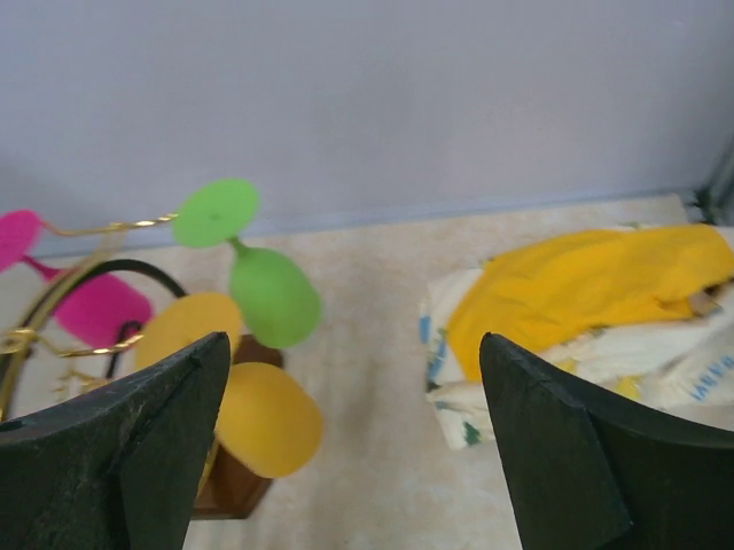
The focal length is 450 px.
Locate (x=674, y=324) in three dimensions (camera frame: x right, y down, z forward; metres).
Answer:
(0.287, 0.043, 0.415)

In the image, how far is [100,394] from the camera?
9.1 centimetres

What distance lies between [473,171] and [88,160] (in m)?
0.526

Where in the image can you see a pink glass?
(98, 307)

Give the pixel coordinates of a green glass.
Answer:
(273, 296)

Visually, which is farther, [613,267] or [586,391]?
[613,267]

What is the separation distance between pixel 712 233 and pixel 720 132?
16.1 cm

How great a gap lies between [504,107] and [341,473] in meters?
0.439

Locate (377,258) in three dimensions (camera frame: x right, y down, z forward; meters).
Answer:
(0.015, -0.028, 0.612)

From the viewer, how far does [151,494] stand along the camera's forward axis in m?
0.092

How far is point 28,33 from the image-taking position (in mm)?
462

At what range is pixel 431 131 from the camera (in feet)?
1.752

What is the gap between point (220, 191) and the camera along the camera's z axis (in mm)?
377

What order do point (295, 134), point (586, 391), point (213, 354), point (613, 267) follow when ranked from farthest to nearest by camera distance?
1. point (295, 134)
2. point (613, 267)
3. point (213, 354)
4. point (586, 391)

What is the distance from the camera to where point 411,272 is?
1.929ft

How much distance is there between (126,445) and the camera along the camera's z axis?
0.269ft

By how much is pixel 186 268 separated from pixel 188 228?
1.157 ft

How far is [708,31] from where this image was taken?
16.27 inches

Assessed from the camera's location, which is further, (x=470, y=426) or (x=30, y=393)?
(x=30, y=393)
